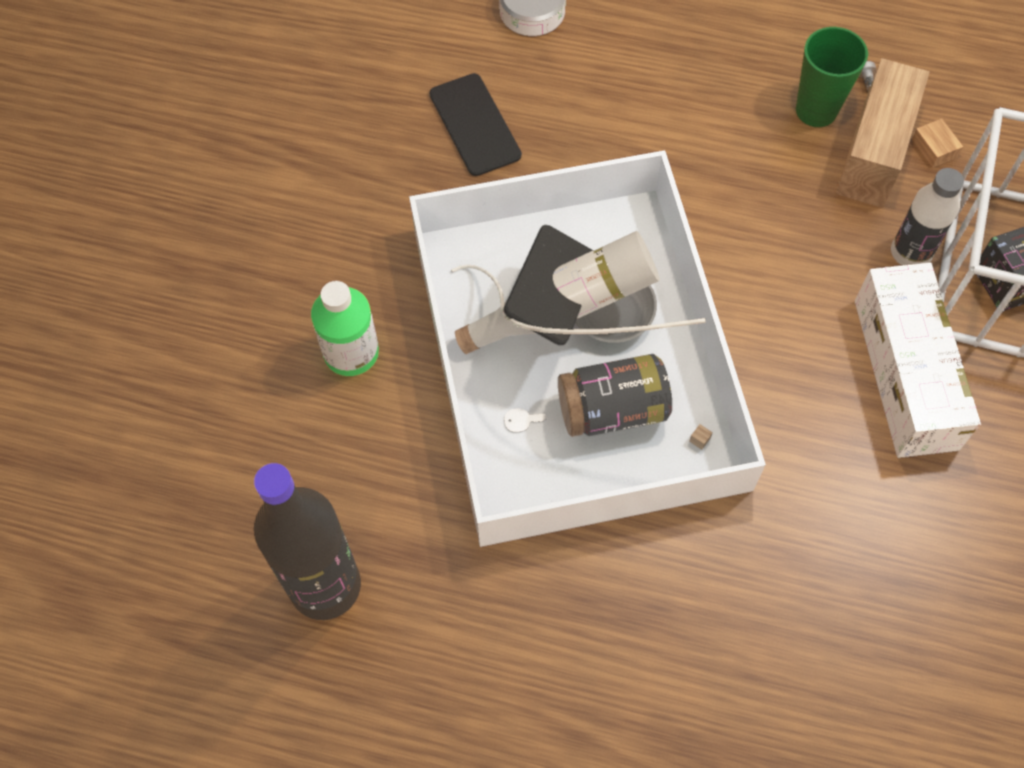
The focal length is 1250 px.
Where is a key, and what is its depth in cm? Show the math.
Position in the image: (521, 420)
Edges: (505, 421), (544, 421)
Size in pixels = 544 − 505 = 39 px
Physical size ≈ 4.3 cm
Distance from the camera = focal length × physical size ÷ size in pixels = 1250 × 4.3 ÷ 39 = 137.8 cm
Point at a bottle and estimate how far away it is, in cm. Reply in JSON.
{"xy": [580, 286], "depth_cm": 134.4}
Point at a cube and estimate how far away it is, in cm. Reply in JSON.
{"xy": [700, 436], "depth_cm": 135.6}
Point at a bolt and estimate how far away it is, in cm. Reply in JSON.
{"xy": [868, 73], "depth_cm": 157.0}
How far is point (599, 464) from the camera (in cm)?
136.1
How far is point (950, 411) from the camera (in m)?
1.309
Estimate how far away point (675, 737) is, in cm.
123.9
